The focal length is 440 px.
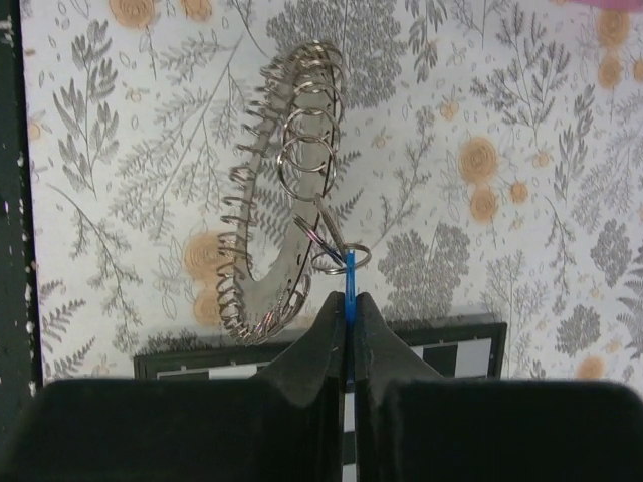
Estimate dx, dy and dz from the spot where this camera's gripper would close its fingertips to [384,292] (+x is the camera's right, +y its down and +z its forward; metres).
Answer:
(0.045, 0.025, 0.228)

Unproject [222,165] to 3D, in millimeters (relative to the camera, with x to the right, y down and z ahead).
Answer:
(-71, -55, 322)

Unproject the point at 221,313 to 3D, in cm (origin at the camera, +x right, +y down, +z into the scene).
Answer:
(-7.4, 5.5, 33.2)

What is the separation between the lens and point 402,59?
33.8 cm

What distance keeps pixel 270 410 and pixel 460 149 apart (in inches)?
14.44

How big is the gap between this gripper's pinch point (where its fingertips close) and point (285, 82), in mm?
213

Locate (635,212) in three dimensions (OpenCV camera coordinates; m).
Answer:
(0.331, -0.030, 0.432)

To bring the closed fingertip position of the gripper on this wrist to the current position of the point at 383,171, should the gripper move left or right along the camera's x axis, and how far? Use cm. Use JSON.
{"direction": "right", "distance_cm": 4.1}

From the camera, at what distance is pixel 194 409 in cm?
3.3

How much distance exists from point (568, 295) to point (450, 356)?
0.508ft

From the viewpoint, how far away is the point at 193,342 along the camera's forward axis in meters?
0.343

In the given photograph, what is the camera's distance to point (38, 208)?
0.300 m

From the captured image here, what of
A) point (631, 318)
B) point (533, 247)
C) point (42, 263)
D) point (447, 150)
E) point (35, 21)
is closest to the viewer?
point (35, 21)

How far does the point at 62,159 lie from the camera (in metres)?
0.297

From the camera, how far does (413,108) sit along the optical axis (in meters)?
0.349

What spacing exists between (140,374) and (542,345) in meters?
0.379

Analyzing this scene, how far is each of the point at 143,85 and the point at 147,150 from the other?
1.66 inches

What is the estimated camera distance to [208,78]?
0.308 metres

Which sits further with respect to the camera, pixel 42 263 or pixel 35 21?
pixel 42 263

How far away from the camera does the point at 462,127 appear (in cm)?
36.3

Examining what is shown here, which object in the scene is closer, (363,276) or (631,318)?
(363,276)

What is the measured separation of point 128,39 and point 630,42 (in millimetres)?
431

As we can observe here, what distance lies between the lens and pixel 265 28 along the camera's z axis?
310mm

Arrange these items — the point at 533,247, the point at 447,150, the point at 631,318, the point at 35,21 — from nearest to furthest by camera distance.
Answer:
the point at 35,21
the point at 447,150
the point at 533,247
the point at 631,318

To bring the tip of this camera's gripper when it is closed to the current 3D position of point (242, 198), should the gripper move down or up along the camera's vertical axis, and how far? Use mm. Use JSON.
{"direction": "up", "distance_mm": 52}

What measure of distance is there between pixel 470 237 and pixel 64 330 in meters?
0.332

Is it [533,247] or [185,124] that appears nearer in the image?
[185,124]
